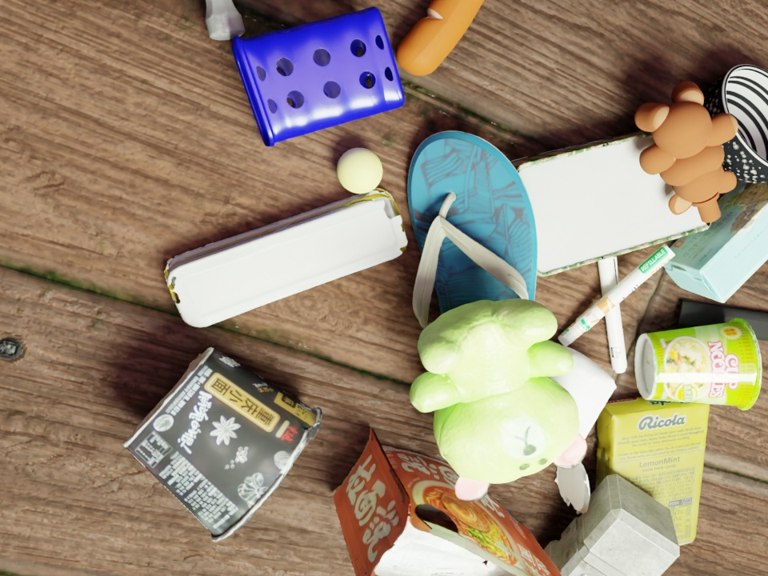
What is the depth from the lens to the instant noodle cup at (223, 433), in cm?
61.9
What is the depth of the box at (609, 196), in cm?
73.0
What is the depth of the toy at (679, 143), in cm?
69.5
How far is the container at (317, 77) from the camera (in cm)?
60.0
